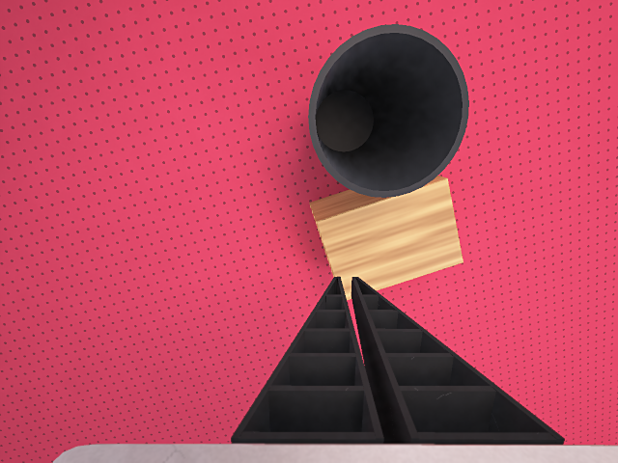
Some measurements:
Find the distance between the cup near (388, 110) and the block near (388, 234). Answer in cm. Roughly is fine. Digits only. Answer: 8
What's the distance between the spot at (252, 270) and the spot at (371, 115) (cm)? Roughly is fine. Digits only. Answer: 15
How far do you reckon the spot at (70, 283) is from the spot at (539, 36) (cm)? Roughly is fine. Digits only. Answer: 40
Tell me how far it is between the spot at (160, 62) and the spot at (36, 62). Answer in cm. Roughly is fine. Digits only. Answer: 8
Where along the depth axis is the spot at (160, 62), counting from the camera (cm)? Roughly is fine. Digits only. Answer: 23
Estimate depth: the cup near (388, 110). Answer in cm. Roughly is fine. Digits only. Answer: 22
